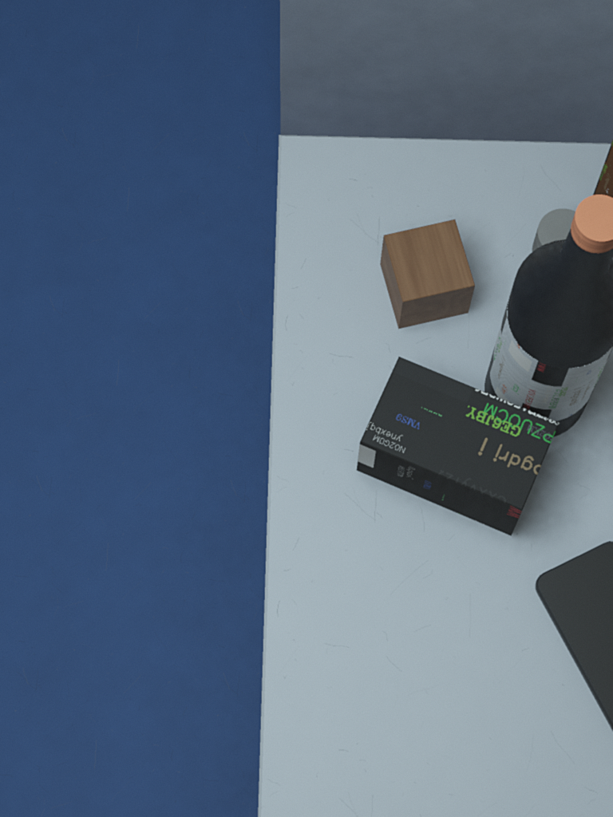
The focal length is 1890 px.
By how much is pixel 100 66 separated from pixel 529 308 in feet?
4.161

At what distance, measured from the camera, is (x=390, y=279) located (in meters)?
1.383

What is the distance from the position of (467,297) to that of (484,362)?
0.175ft

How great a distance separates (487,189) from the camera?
4.725 feet

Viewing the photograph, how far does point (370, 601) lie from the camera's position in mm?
1334

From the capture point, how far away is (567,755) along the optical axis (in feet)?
4.267

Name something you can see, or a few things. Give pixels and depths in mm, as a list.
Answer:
- bottle (559, 321): 1184 mm
- cube (426, 274): 1358 mm

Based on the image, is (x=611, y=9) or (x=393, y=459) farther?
(x=611, y=9)

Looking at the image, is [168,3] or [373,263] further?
[168,3]

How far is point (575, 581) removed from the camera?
1.332 metres

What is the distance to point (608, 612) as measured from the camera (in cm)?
132.5

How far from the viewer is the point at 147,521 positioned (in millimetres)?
2155

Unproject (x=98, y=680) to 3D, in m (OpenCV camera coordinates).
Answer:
(-0.231, 0.302, 2.095)

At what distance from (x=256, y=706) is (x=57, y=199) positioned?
66.3 cm

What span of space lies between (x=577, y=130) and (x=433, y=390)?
0.959 metres

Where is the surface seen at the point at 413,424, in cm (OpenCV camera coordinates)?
(7.4, 1.1, 130.6)

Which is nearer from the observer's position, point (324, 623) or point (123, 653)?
point (324, 623)

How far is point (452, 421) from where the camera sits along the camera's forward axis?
4.288 feet
